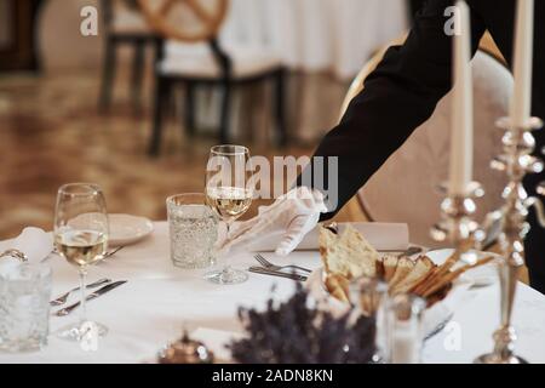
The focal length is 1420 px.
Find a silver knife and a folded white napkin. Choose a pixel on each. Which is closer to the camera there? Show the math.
Silver knife: pixel (90, 297), depth ≈ 188.6 cm
Folded white napkin: pixel (366, 228), depth ≈ 207.5 cm
Comparison: 188.6 < 207.5
Closer: silver knife
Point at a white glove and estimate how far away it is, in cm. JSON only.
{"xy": [281, 221], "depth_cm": 196.5}
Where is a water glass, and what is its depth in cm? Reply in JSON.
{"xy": [373, 308], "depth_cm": 158.2}
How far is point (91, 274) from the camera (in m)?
1.981
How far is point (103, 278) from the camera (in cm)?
196.6
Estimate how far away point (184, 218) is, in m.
2.013
